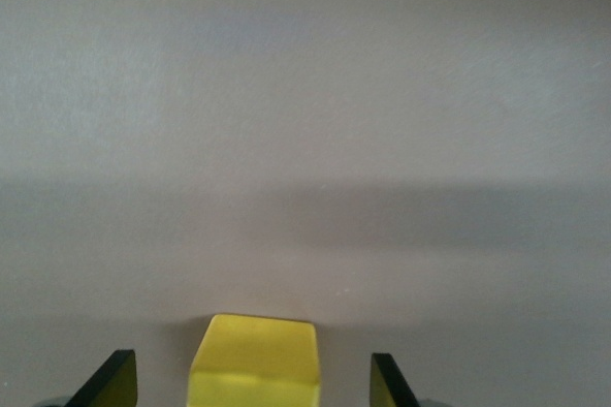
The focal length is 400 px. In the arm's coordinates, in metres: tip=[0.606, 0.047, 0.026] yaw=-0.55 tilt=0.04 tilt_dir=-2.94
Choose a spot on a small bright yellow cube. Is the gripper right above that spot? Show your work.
Small bright yellow cube: at (252, 385)
Spot straight below the gripper: (256, 363)
Error right in the image ≈ -0.001 m
Error up in the image ≈ -0.001 m
Image right, in the arm's axes = (cos(yaw), sin(yaw)) = (cos(-0.55), sin(-0.55)) = (0.853, -0.523)
Image up, in the arm's axes = (-sin(yaw), cos(yaw)) = (0.523, 0.853)
Move = error right * image right + error up * image up = -0.001 * (0.853, -0.523) + (-0.001) * (0.523, 0.853) = (-0.001, 0.000) m
Goal = tip + move = (0.606, 0.047) + (-0.001, 0.000) = (0.605, 0.047) m
Distance to move = sqrt((-0.001)^2 + 0.000^2) = 0.001 m
Lined up (within 0.02 m)? 0.001 < 0.02, so yes
